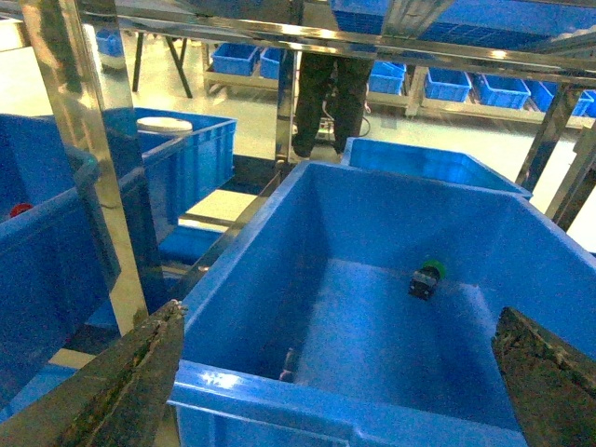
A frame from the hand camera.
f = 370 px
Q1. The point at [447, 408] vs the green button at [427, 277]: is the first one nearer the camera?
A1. yes

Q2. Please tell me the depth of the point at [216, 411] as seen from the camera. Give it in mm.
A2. 187 millimeters

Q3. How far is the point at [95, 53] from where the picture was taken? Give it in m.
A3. 0.23 meters

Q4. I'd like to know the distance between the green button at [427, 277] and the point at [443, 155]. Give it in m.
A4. 0.54 meters

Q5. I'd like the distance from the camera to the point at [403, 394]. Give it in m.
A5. 0.42 meters

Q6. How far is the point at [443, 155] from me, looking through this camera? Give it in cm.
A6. 101 centimeters

